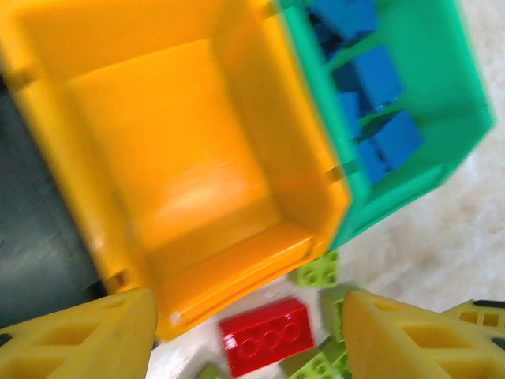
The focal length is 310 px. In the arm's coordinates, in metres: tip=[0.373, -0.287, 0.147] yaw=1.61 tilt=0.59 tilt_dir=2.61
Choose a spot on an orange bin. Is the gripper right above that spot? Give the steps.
Orange bin: pixel (268, 142)
Going straight down, the gripper lands at: (186, 248)
Gap right in the picture ~ 0.046 m
Gap up in the picture ~ 0.069 m
Picture right, in the arm's axes = (cos(yaw), sin(yaw)) = (cos(1.61), sin(1.61)) = (-0.039, 0.999)
Picture up, in the arm's axes = (-sin(yaw), cos(yaw)) = (-0.999, -0.039)
Move = gap right * picture right + gap up * picture up = 0.046 * (-0.039, 0.999) + 0.069 * (-0.999, -0.039) = (-0.071, 0.043) m
Target = tip + move = (0.373, -0.287) + (-0.071, 0.043) = (0.302, -0.244) m
Distance to move = sqrt((-0.071)**2 + 0.043**2) = 0.083 m
Lined up (within 0.02 m)? 0.083 >= 0.02, so no
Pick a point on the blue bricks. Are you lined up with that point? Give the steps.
Blue bricks: pixel (379, 75)
Going straight down, the gripper lands at: (186, 248)
Gap right in the picture ~ 0.130 m
Gap up in the picture ~ 0.123 m
Picture right, in the arm's axes = (cos(yaw), sin(yaw)) = (cos(1.61), sin(1.61)) = (-0.039, 0.999)
Picture up, in the arm's axes = (-sin(yaw), cos(yaw)) = (-0.999, -0.039)
Move = gap right * picture right + gap up * picture up = 0.130 * (-0.039, 0.999) + 0.123 * (-0.999, -0.039) = (-0.128, 0.125) m
Target = tip + move = (0.373, -0.287) + (-0.128, 0.125) = (0.245, -0.162) m
Distance to move = sqrt((-0.128)**2 + 0.125**2) = 0.179 m
Lined up (within 0.02 m)? 0.179 >= 0.02, so no
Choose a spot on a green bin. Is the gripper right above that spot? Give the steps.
Green bin: pixel (418, 185)
Going straight down, the gripper lands at: (186, 248)
Gap right in the picture ~ 0.161 m
Gap up in the picture ~ 0.044 m
Picture right, in the arm's axes = (cos(yaw), sin(yaw)) = (cos(1.61), sin(1.61)) = (-0.039, 0.999)
Picture up, in the arm's axes = (-sin(yaw), cos(yaw)) = (-0.999, -0.039)
Move = gap right * picture right + gap up * picture up = 0.161 * (-0.039, 0.999) + 0.044 * (-0.999, -0.039) = (-0.050, 0.159) m
Target = tip + move = (0.373, -0.287) + (-0.050, 0.159) = (0.323, -0.128) m
Distance to move = sqrt((-0.050)**2 + 0.159**2) = 0.167 m
Lined up (within 0.02 m)? 0.167 >= 0.02, so no
